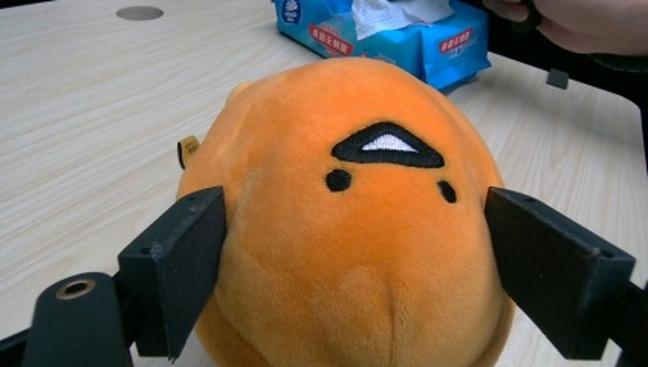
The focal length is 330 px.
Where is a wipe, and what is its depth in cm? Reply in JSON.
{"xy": [381, 16], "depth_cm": 27.2}
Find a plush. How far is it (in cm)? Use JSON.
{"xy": [344, 156], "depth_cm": 8.1}
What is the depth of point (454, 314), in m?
0.072
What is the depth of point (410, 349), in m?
0.068
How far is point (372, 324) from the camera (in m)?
0.068
